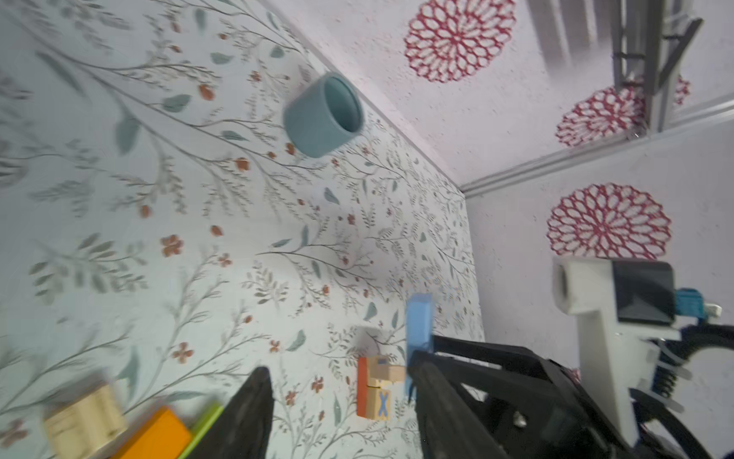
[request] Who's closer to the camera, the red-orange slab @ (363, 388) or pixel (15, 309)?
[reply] pixel (15, 309)
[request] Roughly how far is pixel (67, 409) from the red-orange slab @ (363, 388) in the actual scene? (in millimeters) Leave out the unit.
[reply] 268
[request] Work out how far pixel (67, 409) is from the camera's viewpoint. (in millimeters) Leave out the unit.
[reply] 153
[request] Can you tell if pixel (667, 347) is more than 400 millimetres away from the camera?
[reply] No.
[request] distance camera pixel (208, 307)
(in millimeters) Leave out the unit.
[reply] 235
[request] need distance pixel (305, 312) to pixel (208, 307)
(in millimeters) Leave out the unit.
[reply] 106
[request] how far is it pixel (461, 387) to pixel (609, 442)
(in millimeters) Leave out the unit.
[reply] 76
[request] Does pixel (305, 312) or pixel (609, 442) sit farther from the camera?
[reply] pixel (305, 312)
